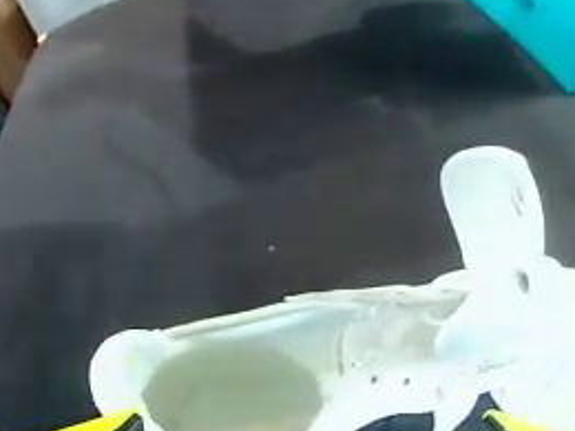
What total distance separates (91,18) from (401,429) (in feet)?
2.706

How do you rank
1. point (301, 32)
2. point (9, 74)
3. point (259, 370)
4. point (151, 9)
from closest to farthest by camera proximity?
1. point (259, 370)
2. point (301, 32)
3. point (151, 9)
4. point (9, 74)

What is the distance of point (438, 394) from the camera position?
0.542 ft

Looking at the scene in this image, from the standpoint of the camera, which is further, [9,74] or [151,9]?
[9,74]

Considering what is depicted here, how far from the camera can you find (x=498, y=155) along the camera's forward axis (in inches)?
4.73

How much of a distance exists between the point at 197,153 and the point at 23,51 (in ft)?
5.587

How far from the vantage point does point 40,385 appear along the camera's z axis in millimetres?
309

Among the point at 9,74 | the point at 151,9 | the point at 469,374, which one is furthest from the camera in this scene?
the point at 9,74

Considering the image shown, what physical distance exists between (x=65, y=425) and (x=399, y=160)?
12.95 inches

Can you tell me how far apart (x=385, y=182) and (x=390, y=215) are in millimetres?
33

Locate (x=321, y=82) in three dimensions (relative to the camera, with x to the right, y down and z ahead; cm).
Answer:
(3.3, -13.3, 45.2)

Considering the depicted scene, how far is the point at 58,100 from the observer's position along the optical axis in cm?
57.0

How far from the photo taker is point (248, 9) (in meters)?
0.592

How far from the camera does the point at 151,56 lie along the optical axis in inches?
22.46

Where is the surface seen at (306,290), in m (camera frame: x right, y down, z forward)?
(0.013, 0.051, 0.312)

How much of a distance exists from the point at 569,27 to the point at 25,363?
1.805 ft

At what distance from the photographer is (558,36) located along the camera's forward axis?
361 mm

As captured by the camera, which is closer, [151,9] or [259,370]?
[259,370]

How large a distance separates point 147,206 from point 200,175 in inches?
2.13

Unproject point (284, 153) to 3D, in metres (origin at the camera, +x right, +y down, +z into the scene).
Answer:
(-0.003, -0.053, 0.399)

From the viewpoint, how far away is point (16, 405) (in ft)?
0.989

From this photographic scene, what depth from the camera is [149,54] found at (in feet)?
1.896

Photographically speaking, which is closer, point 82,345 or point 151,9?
point 82,345
